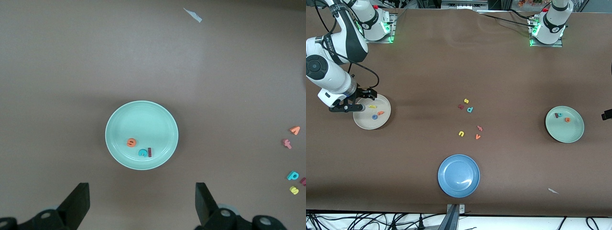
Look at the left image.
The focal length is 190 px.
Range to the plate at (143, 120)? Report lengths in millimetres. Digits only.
515
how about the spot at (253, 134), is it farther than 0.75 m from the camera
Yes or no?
No
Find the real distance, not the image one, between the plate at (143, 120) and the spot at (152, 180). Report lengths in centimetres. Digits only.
19.1
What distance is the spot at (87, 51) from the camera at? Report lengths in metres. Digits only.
0.474
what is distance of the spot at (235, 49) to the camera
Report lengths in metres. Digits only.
0.486
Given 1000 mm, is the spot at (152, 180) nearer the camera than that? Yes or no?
Yes
